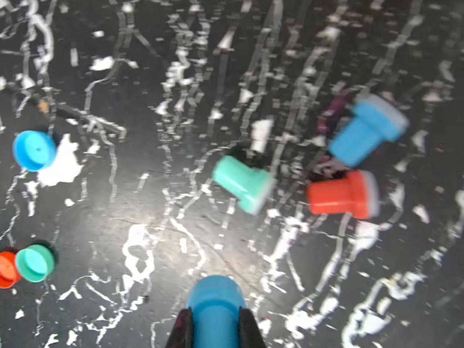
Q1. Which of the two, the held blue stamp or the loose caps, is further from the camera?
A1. loose caps

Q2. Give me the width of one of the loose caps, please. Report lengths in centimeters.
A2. 3.0

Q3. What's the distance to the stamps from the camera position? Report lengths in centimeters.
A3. 14.2

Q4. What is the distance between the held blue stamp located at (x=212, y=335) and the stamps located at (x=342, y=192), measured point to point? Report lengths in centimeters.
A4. 10.4

